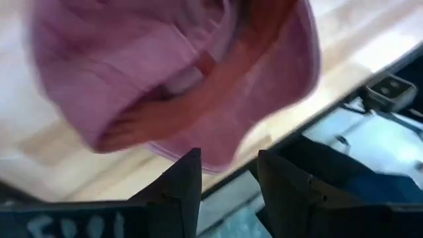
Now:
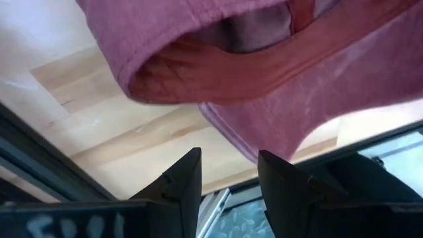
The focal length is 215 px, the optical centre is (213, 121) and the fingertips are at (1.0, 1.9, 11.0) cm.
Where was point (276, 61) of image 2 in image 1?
[196, 97]
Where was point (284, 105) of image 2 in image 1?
[214, 124]
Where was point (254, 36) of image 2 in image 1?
[178, 86]
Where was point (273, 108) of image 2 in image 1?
[205, 129]
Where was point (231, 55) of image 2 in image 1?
[164, 102]
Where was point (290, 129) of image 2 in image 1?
[225, 139]
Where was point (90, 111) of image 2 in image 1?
[65, 164]
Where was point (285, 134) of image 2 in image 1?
[221, 144]
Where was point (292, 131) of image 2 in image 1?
[228, 141]
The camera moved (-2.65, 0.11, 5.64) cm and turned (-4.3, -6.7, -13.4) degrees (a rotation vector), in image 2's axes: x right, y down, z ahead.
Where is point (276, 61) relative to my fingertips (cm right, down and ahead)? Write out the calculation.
Same point in image 1: (196, 97)
Lens distortion: small
Without the rotation = (196, 97) rotated by (4.3, 6.7, 13.4) degrees = (229, 80)
Parallax in x = 229 - 276 = -47 px
Pixels from centre = 229 - 213 = 16 px
Depth = (focal length * move right - pixels from centre * move ahead) / parallax = (215 * (-2.65) - 16 * 5.64) / (-47) = (-569.75 - 90.24) / (-47) = -659.99 / (-47) = 14.0 cm
Right of the camera = (x - centre x) * depth / focal length = (276 - 213) * 14.0 / 215 = 4.1 cm
Down from the camera = (y - centre y) * depth / focal length = (61 - 121) * 14.0 / 215 = -3.9 cm
From the fingertips = (right, down, depth) - fingertips = (4.1, -3.9, 14.0) - (1.0, 1.9, 11.0) = (3.1, -5.8, 3.0) cm
Is that point where the fingertips would close? no
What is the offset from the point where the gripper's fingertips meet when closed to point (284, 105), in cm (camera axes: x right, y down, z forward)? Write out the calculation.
Same point in image 1: (214, 124)
Lens distortion: small
Without the rotation = (214, 124) rotated by (4.3, 6.7, 13.4) degrees = (240, 111)
Parallax in x = 240 - 284 = -44 px
Pixels from centre = 240 - 213 = 27 px
Depth = (focal length * move right - pixels from centre * move ahead) / parallax = (215 * (-2.65) - 27 * 5.64) / (-44) = (-569.75 - 152.28) / (-44) = -722.03 / (-44) = 16.4 cm
Right of the camera = (x - centre x) * depth / focal length = (284 - 213) * 16.4 / 215 = 5.4 cm
Down from the camera = (y - centre y) * depth / focal length = (105 - 121) * 16.4 / 215 = -1.2 cm
From the fingertips = (right, down, depth) - fingertips = (5.4, -1.2, 16.4) - (1.0, 1.9, 11.0) = (4.4, -3.1, 5.4) cm
Is that point where the fingertips would close? no
